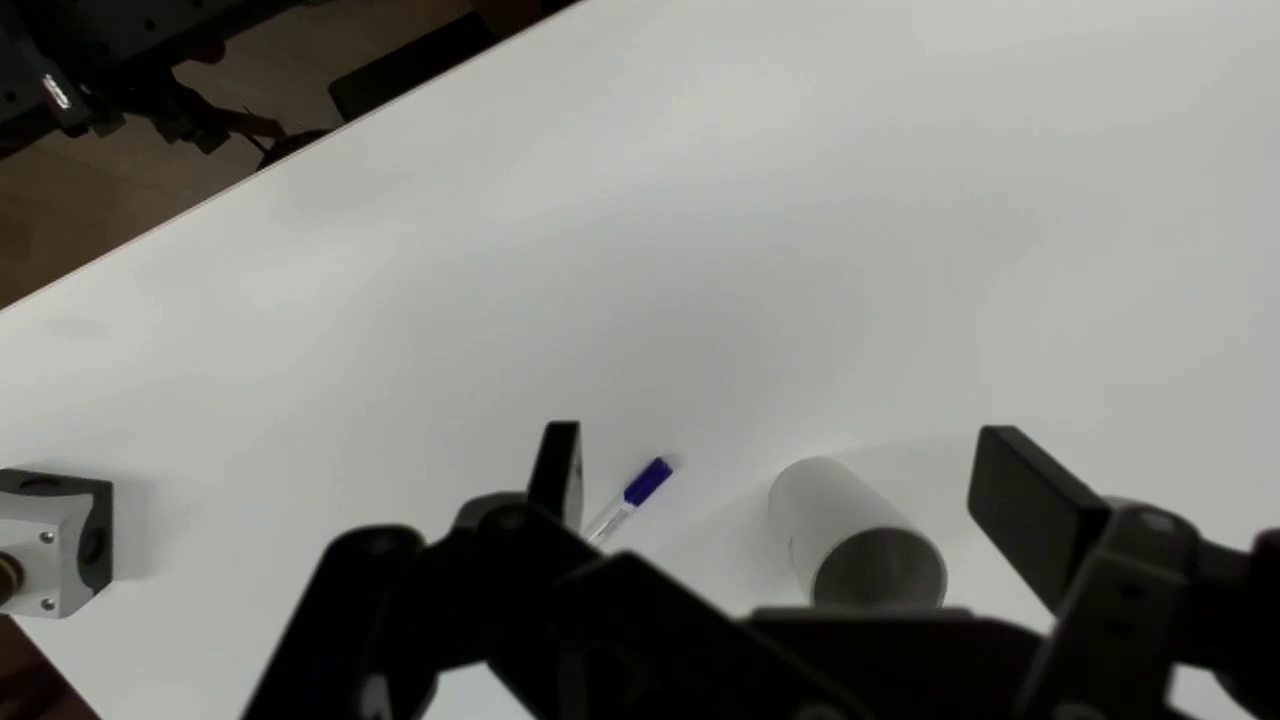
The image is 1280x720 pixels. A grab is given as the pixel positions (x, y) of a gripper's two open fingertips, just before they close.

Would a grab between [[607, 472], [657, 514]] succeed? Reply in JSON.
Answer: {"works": true}

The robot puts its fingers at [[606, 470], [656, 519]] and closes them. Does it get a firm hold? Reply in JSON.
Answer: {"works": true}

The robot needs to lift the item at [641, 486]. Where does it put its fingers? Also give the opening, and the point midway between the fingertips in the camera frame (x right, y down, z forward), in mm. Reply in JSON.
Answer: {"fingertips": [[613, 477], [651, 510]], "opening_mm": 39, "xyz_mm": [-9, 97, 544]}

